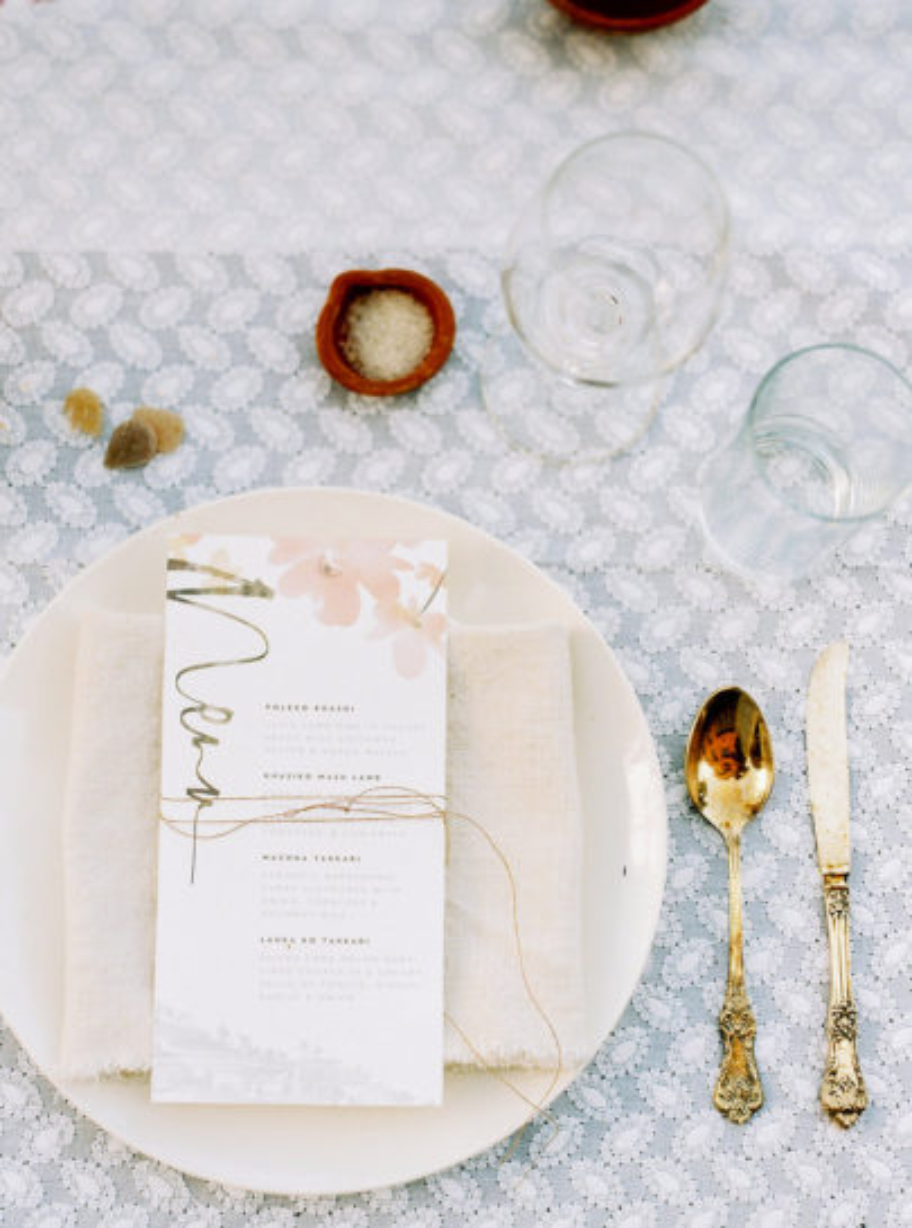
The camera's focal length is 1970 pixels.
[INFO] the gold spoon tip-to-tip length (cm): 18.2
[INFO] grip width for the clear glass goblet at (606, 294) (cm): 9.0
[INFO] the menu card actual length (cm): 22.3
